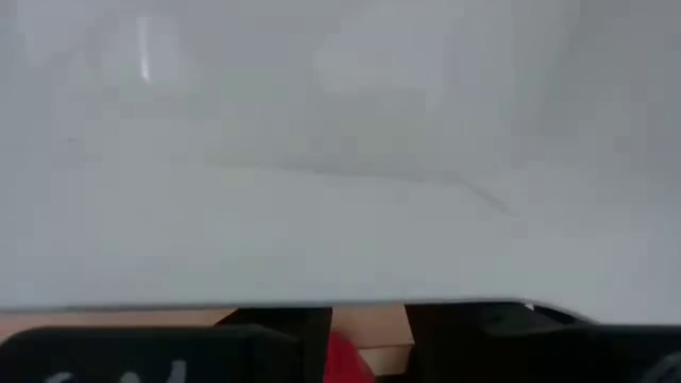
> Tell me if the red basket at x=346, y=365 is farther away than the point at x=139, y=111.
yes
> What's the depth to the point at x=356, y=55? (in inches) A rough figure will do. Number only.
6
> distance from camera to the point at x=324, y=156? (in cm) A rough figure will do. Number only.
16
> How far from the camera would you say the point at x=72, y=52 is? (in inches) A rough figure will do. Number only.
5
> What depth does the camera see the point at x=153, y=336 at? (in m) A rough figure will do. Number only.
0.03
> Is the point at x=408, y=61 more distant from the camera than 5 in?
yes
